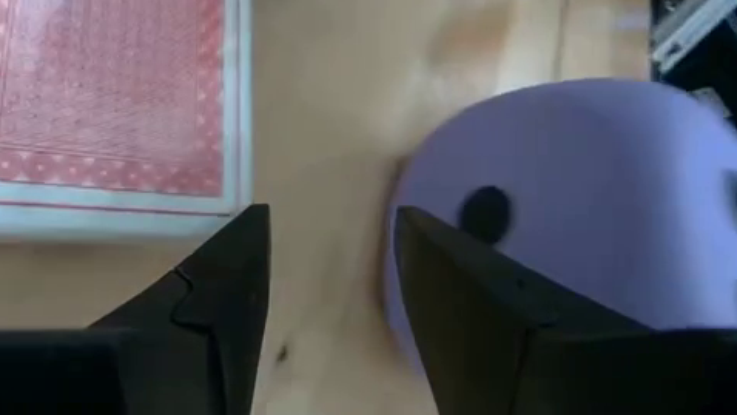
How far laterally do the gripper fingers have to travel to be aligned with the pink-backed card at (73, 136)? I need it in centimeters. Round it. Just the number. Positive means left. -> +5
